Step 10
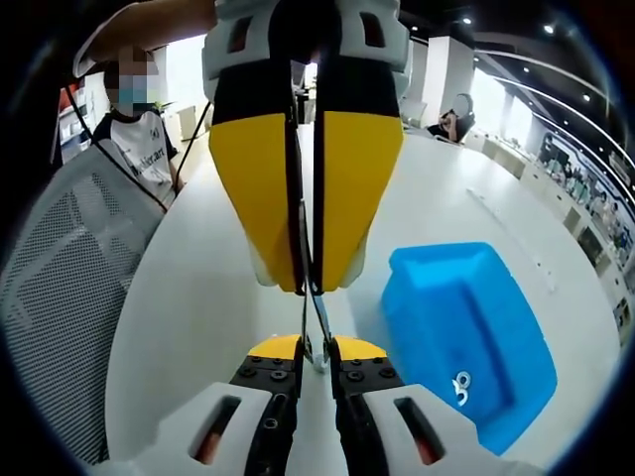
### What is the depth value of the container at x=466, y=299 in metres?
0.169 meters.

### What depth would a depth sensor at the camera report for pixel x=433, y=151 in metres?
0.567 meters.

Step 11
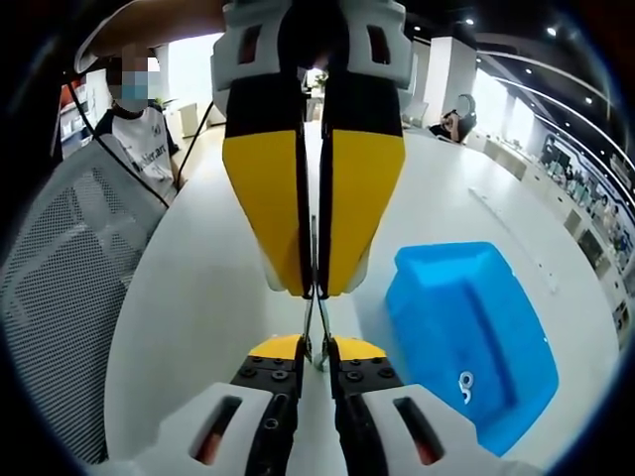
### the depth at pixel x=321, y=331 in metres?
0.149 meters.

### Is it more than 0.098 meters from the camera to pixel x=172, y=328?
Yes.

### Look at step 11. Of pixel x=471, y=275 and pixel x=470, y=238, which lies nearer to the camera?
Pixel x=471, y=275.

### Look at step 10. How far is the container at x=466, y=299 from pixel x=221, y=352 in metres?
0.227 meters.

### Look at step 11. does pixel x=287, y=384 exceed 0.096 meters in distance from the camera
No.

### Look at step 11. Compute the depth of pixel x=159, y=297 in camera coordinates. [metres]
0.150 meters.

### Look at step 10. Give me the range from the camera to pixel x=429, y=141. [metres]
0.673 meters.

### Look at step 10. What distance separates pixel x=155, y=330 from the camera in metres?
0.129 meters.

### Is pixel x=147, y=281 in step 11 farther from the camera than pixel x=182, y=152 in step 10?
No.

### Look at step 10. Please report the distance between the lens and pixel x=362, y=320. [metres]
0.159 meters.

